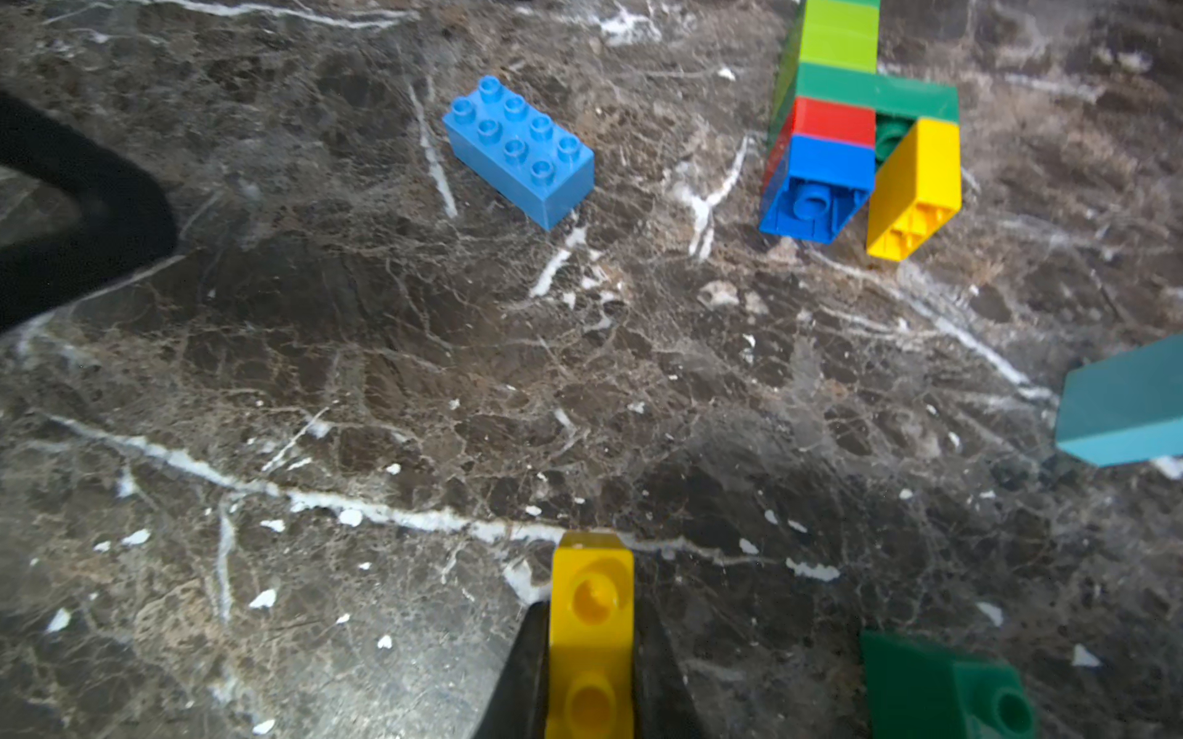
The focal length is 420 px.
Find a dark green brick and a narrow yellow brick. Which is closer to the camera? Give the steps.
Dark green brick: pixel (940, 690), depth ≈ 10.4 cm
Narrow yellow brick: pixel (591, 596), depth ≈ 7.8 cm
Depths: 7.8 < 10.4
Closer to the camera: narrow yellow brick
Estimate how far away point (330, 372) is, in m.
0.17
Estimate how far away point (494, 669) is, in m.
0.14
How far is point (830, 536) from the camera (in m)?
0.15
